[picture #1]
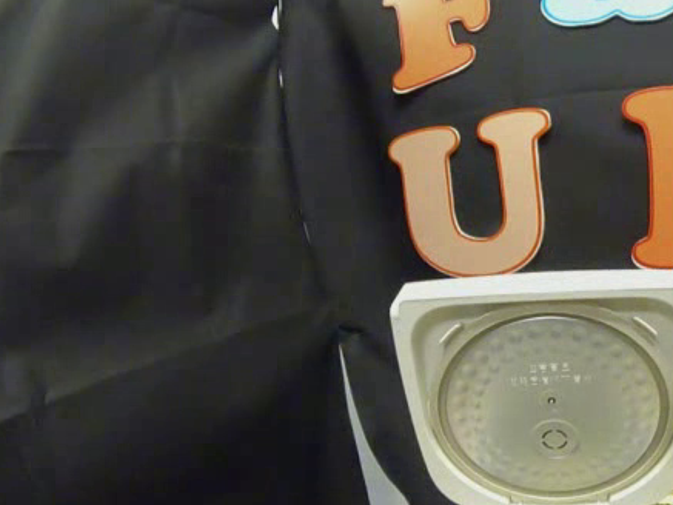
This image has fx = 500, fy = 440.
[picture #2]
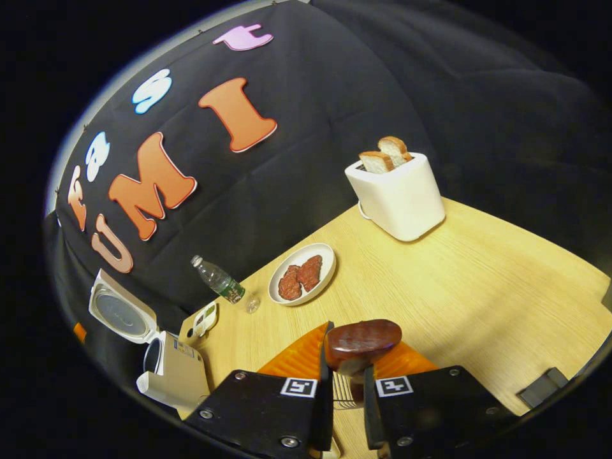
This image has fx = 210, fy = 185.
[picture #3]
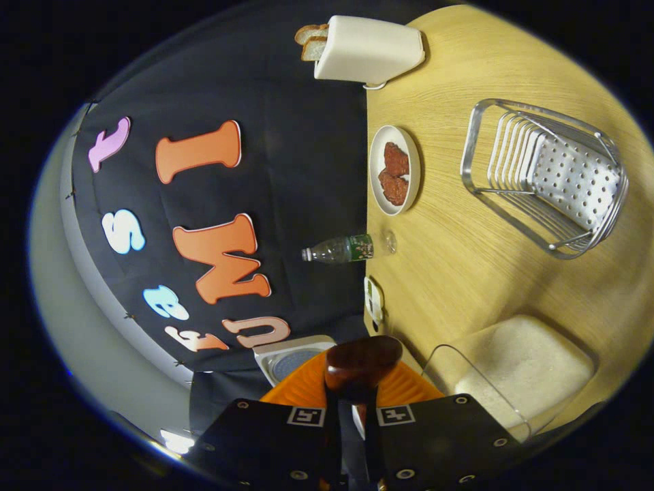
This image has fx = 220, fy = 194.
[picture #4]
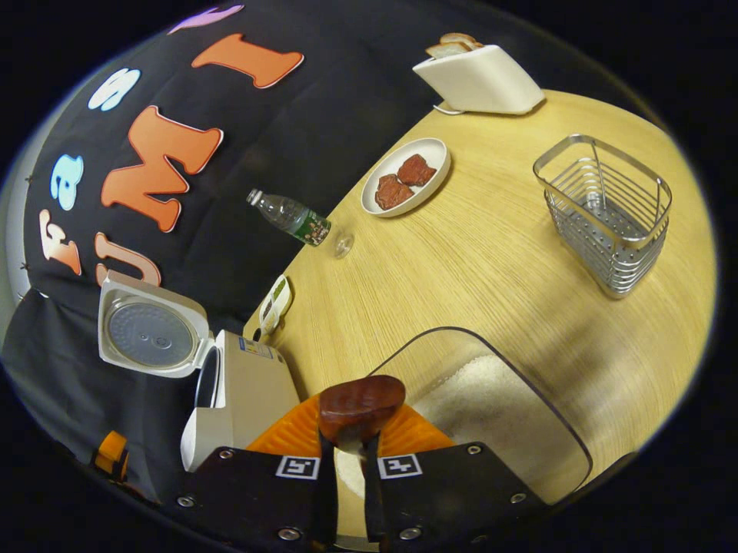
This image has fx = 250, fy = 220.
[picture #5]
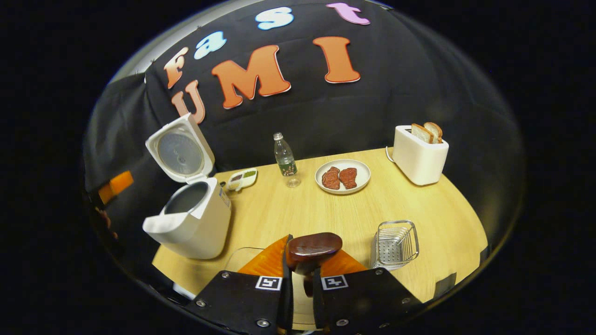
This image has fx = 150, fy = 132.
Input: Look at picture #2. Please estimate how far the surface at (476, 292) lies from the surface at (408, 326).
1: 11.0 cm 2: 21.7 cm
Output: 1: 11.0 cm
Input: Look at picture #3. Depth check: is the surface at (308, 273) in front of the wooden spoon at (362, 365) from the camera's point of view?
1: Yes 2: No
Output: 2: No
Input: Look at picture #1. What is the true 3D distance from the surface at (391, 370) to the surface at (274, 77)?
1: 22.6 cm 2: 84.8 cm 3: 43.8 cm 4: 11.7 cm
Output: 2: 84.8 cm
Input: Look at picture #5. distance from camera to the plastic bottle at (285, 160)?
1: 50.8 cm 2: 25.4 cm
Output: 1: 50.8 cm
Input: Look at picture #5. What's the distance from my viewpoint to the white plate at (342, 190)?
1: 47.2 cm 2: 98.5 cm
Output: 1: 47.2 cm
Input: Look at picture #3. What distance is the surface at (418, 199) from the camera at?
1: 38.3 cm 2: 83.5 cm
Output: 1: 38.3 cm
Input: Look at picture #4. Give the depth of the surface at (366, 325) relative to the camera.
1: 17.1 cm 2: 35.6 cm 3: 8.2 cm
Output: 2: 35.6 cm
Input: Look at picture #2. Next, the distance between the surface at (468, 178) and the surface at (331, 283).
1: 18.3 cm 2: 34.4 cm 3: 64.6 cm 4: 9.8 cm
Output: 3: 64.6 cm
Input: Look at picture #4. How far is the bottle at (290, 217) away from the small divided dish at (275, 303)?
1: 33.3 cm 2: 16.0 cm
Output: 1: 33.3 cm
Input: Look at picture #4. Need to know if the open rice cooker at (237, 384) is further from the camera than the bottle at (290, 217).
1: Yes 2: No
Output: 2: No
